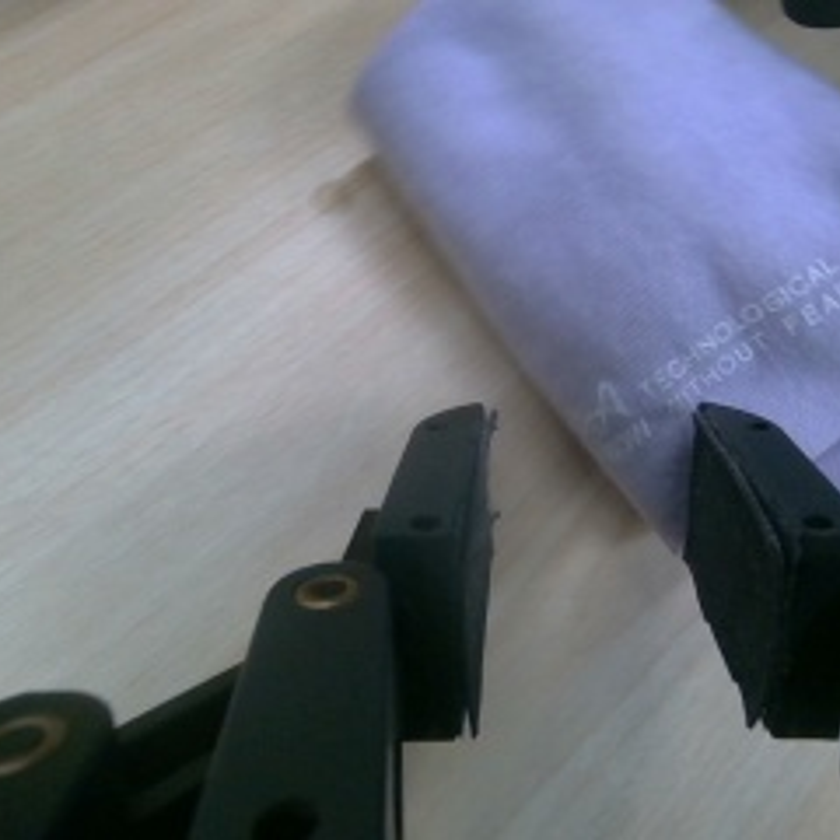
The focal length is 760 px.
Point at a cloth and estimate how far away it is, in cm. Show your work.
Position in the image: (712, 243)
Endpoints: (553, 404), (799, 67)
Size in pixels = √((799 − 553)² + (404 − 67)²) = 417 px
True size ≈ 6.7 cm
Depth = focal length × true size / size in pixels = 760 × 6.7 / 417 = 12.2 cm
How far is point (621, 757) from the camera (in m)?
0.121
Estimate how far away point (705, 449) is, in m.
0.089
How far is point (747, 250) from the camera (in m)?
0.113
